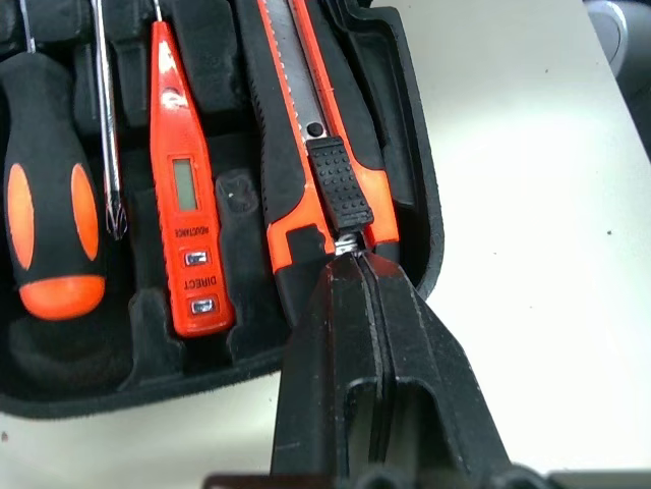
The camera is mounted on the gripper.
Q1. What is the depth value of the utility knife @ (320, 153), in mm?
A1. 116 mm

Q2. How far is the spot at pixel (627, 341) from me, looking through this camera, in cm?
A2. 13.7 cm

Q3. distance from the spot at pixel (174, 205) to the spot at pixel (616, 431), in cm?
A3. 15.7 cm

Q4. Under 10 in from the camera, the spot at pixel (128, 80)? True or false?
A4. True

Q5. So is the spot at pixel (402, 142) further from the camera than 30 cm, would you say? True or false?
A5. False

